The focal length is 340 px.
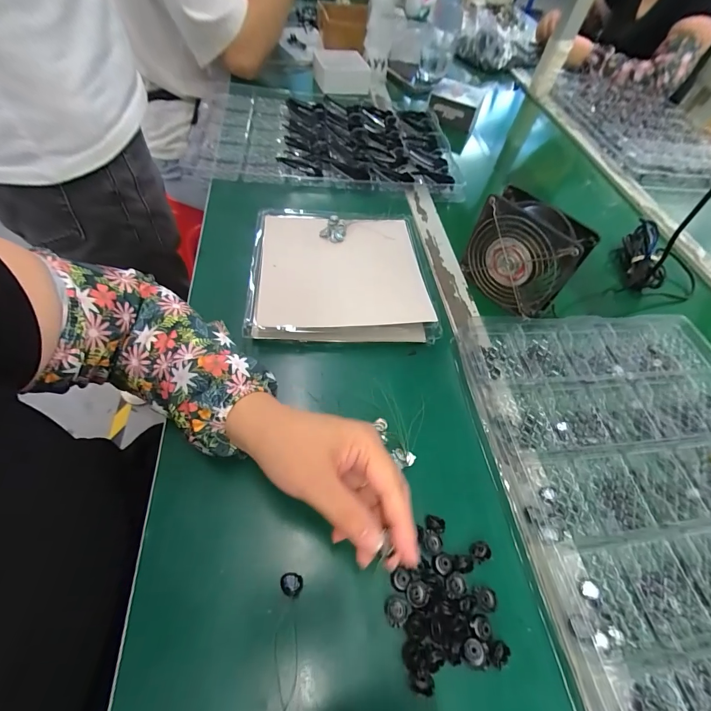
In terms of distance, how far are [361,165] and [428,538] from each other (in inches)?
21.93

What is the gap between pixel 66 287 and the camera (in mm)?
234

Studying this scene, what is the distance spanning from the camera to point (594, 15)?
4.532 ft

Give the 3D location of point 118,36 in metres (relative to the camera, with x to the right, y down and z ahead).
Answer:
(-0.294, -0.396, 0.427)

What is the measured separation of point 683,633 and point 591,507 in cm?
9.2

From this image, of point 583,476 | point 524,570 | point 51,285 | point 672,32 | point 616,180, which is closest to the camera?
point 51,285

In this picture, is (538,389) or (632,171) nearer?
(538,389)

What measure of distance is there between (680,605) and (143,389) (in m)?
0.448

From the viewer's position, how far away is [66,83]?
36.8 cm

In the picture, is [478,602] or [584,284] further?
[584,284]

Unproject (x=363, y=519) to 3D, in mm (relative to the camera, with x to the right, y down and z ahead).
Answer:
(5, 95, 199)

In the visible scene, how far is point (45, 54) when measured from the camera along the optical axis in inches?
13.71

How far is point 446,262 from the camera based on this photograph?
475 mm

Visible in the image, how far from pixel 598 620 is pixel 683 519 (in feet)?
0.447

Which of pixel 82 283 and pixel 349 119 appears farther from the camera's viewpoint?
pixel 349 119

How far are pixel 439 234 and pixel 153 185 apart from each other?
16.61 inches

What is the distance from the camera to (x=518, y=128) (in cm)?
102.1

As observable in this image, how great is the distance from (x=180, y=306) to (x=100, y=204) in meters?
0.281

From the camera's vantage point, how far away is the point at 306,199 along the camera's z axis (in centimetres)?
54.5

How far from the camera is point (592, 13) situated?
1.387 m

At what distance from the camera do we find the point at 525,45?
1.167 metres

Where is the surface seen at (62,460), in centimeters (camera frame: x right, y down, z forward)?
(-36.6, 13.1, 42.9)

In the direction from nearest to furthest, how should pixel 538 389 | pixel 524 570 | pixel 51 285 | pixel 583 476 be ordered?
pixel 51 285, pixel 524 570, pixel 583 476, pixel 538 389
